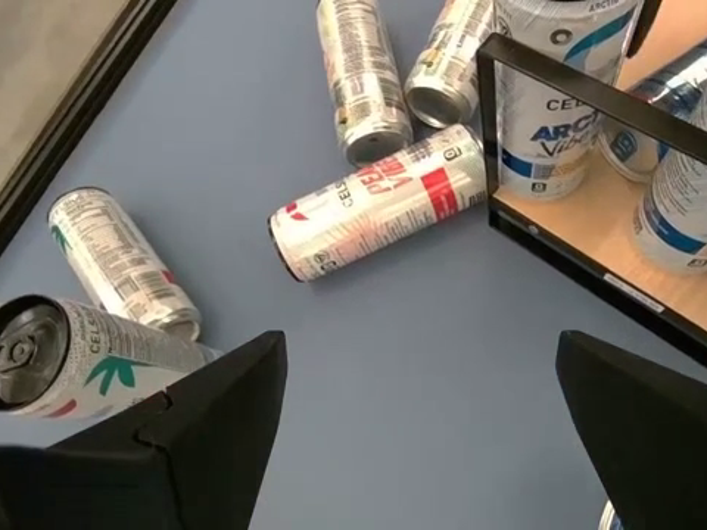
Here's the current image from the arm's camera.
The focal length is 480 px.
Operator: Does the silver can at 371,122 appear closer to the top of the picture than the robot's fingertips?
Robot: yes
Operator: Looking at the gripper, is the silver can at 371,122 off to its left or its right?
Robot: left
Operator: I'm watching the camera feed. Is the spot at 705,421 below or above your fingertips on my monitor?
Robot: below
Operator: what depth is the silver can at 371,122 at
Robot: 34.4 cm
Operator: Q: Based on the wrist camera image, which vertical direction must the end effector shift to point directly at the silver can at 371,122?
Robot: up
